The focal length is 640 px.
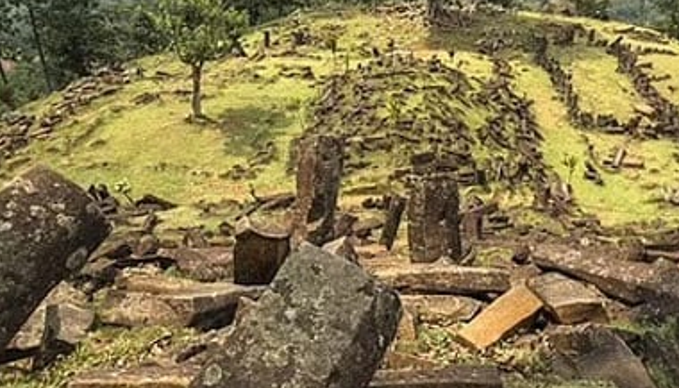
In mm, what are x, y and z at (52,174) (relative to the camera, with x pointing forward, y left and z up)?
(3254, 1344, 103)

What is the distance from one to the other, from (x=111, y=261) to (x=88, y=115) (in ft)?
48.5

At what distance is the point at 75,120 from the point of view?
73.8ft

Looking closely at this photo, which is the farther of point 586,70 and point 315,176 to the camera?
point 586,70

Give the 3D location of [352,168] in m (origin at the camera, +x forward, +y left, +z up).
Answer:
(17.77, -0.42, 0.71)

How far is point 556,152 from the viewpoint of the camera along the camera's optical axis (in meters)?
20.1

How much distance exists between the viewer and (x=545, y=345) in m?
5.55

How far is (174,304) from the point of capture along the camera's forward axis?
658 centimetres

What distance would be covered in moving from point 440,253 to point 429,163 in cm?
855

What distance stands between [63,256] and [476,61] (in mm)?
26610

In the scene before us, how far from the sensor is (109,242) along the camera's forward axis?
11236 mm

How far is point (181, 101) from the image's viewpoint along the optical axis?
23.5 metres

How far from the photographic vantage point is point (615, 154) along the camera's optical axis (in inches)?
789

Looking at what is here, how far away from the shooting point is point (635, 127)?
2255cm

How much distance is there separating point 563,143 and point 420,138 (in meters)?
5.58

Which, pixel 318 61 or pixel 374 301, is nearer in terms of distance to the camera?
pixel 374 301

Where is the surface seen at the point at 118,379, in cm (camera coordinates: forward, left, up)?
(398, 125, -106)

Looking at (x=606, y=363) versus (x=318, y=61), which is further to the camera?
(x=318, y=61)

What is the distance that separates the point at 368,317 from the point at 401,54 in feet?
86.1

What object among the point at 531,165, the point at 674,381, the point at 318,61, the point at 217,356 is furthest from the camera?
the point at 318,61

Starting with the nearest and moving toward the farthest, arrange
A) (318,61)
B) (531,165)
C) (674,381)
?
(674,381), (531,165), (318,61)

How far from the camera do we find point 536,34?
33629mm

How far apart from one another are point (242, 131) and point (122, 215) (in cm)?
664
